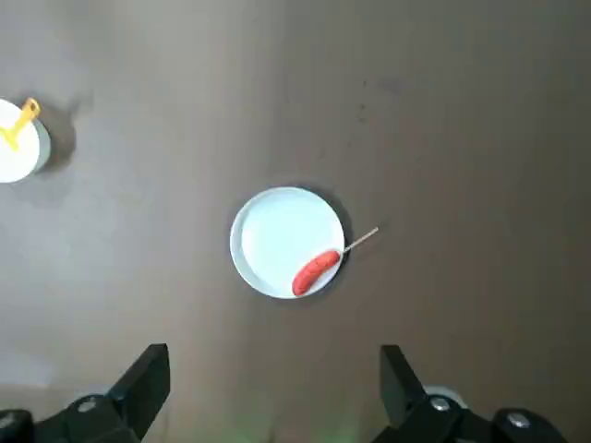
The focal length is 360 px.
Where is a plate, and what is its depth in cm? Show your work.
Pixel: (283, 226)
Endpoints: (246, 280), (319, 197)
Span in the image = √((319 - 246)² + (280 - 197)²) = 111 px
Physical span ≈ 18.2 cm
Distance = focal length × physical span / span in the image = 360 × 18.2 / 111 = 59.0 cm
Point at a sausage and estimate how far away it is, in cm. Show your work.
Pixel: (323, 262)
Endpoints: (293, 290), (335, 250)
Span in the image = √((335 - 293)² + (290 - 250)²) = 58 px
Physical span ≈ 9.4 cm
Distance = focal length × physical span / span in the image = 360 × 9.4 / 58 = 58.3 cm
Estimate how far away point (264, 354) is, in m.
0.630
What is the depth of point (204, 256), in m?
0.598
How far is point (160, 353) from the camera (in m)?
0.129
